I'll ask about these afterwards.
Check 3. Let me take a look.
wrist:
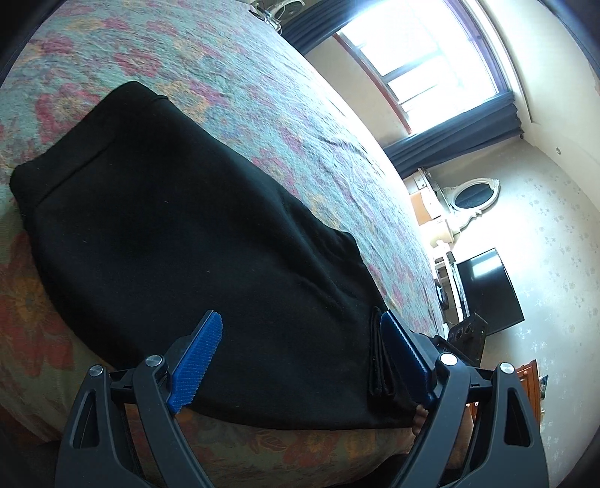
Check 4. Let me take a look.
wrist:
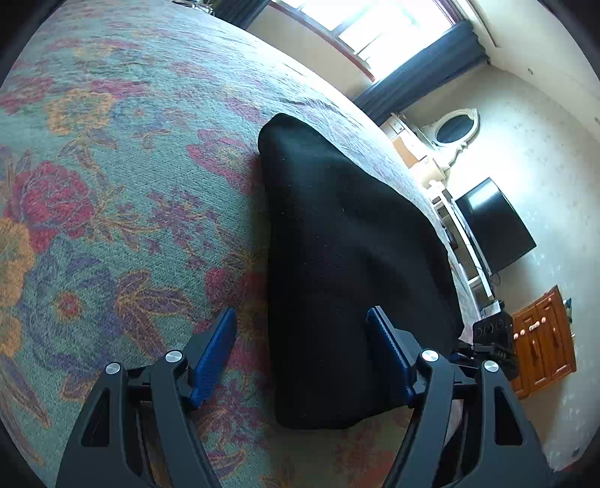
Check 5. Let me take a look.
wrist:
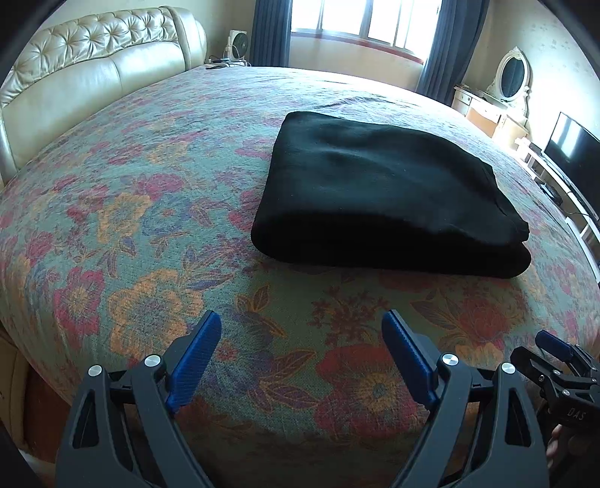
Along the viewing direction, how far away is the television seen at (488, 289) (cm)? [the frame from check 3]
Roughly 151.2 centimetres.
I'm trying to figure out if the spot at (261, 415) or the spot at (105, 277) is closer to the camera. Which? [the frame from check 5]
The spot at (261, 415) is closest.
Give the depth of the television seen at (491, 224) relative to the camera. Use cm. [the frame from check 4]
It's about 144.1 centimetres away.
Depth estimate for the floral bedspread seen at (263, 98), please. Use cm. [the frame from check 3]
Around 33.3 centimetres.
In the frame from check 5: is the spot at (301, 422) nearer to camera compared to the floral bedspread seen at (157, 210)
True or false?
True.
